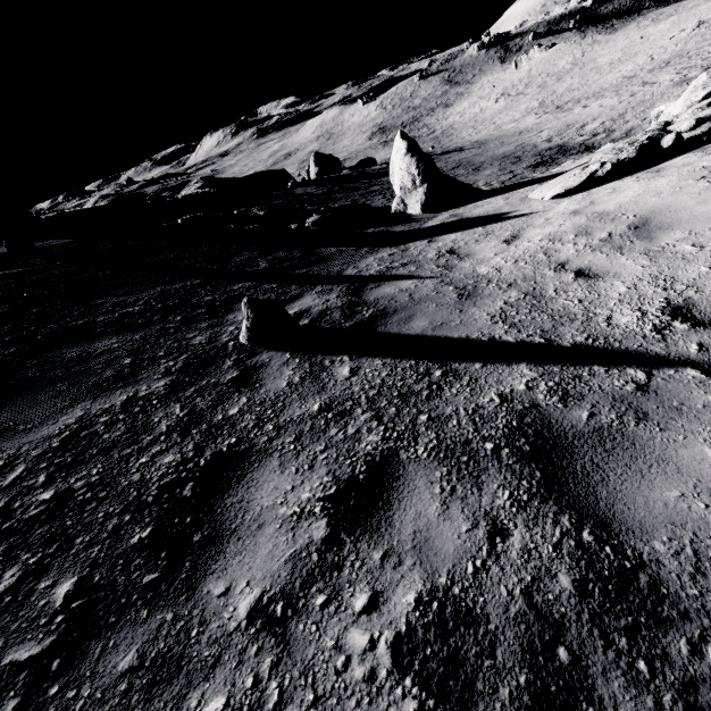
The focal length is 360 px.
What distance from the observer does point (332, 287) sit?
20.0 feet

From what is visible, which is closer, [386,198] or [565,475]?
[565,475]

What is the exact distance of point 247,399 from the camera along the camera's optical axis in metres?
3.30

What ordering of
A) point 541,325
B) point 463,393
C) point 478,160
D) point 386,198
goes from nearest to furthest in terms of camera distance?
point 463,393
point 541,325
point 386,198
point 478,160

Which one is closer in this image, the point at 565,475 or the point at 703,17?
the point at 565,475

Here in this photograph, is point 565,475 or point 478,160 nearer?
point 565,475

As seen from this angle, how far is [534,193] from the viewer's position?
353 inches

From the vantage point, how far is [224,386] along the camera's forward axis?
11.7 feet

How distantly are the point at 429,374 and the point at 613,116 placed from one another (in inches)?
1320

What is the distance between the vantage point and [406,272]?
20.6 feet

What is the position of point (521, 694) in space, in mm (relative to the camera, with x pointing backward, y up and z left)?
(-1306, -1207, -593)

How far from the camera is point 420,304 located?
186 inches

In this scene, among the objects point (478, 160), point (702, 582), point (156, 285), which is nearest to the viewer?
point (702, 582)

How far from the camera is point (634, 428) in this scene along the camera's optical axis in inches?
90.9

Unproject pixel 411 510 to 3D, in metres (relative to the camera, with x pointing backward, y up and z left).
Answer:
(-2.03, -0.86, -0.31)

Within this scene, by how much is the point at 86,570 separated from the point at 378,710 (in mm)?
1642

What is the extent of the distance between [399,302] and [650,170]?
6.18m

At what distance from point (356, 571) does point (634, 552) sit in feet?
4.20

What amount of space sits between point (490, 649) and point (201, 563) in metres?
1.43

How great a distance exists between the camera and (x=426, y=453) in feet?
7.87

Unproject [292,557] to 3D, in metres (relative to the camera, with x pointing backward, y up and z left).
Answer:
(-1.89, -1.04, 0.33)

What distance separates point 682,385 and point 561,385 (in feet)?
2.50

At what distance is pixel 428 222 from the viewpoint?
428 inches
